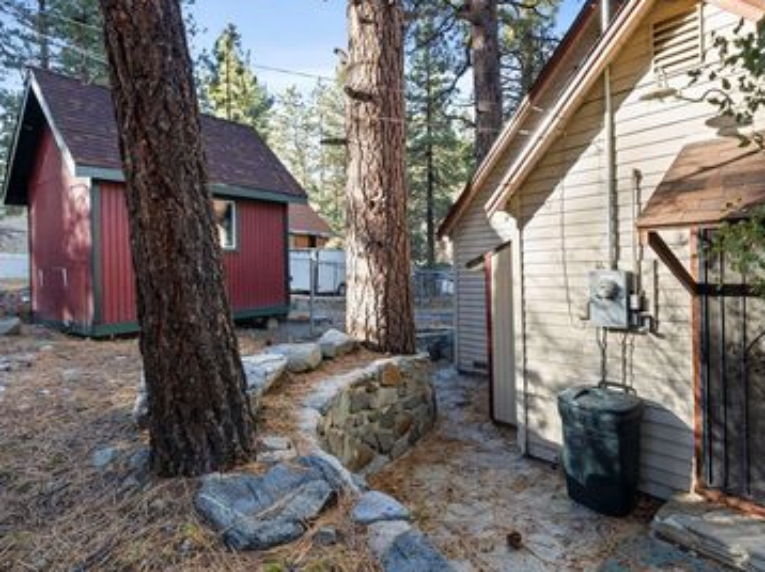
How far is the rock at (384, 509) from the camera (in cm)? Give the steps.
Endpoints: (351, 515), (407, 509)
True span ≈ 28.0 cm
Span in the image = √((407 − 351)² + (515 − 509)²) = 56 px
Focal length ≈ 520 px
Depth = focal length × true span / span in the image = 520 × 28.0 / 56 = 260.0 cm
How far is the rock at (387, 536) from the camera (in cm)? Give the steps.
Endpoints: (373, 553), (407, 520)
True span ≈ 21.6 cm
Span in the image = √((407 − 373)² + (553 − 520)²) = 47 px
Depth = focal length × true span / span in the image = 520 × 21.6 / 47 = 239.0 cm
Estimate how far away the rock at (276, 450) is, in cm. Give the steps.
Endpoints: (257, 451), (296, 450)
True span ≈ 22.8 cm
Span in the image = √((296 − 257)² + (451 − 450)²) = 39 px
Depth = focal length × true span / span in the image = 520 × 22.8 / 39 = 304.0 cm
